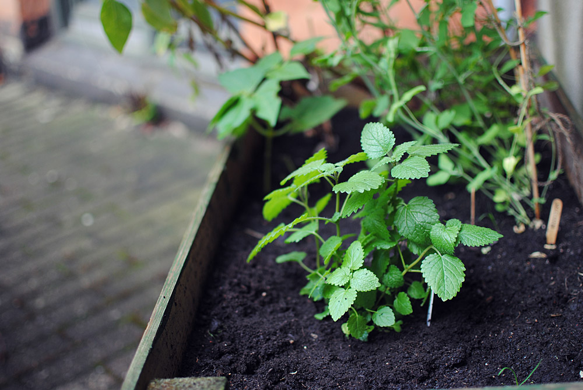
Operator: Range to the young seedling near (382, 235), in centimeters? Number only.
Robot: 87.5
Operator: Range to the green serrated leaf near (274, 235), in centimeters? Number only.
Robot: 84.5
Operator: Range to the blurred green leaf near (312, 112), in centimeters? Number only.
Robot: 126.5
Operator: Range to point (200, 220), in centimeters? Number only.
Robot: 102.7
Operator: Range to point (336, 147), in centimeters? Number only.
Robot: 135.5
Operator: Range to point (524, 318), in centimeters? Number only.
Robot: 90.8
